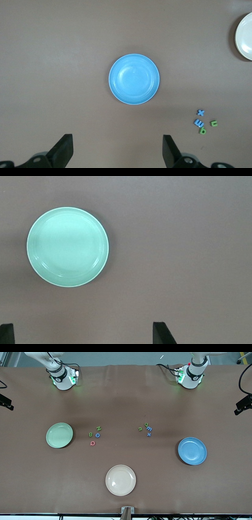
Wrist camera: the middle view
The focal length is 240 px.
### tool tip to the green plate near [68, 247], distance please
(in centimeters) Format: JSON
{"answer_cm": 43.2}

